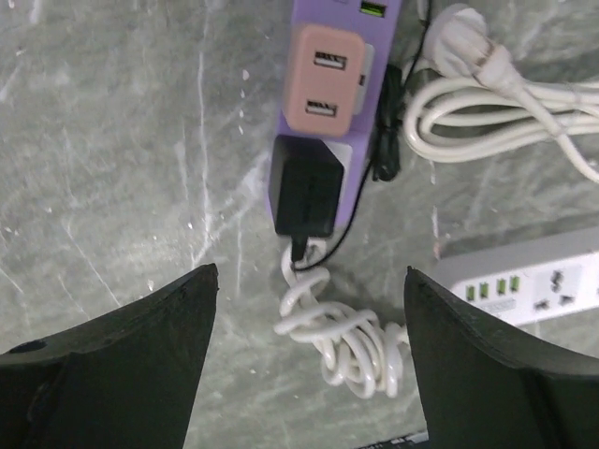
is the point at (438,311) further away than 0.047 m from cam yes
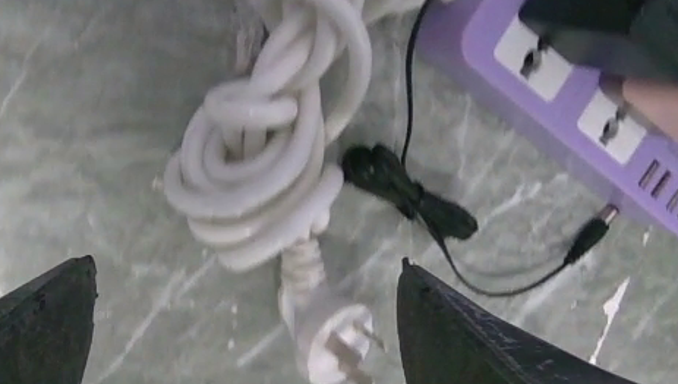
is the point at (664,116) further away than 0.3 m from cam no
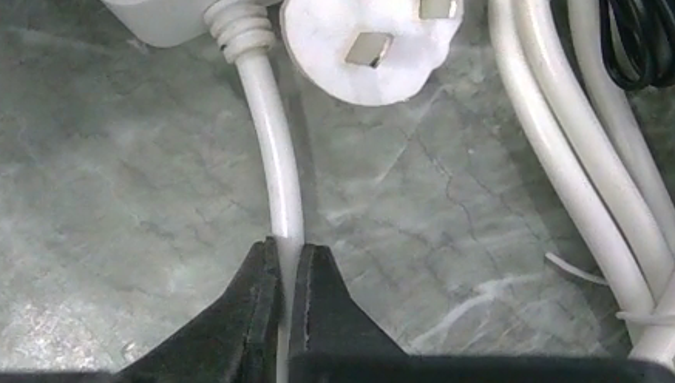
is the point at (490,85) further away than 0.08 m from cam yes
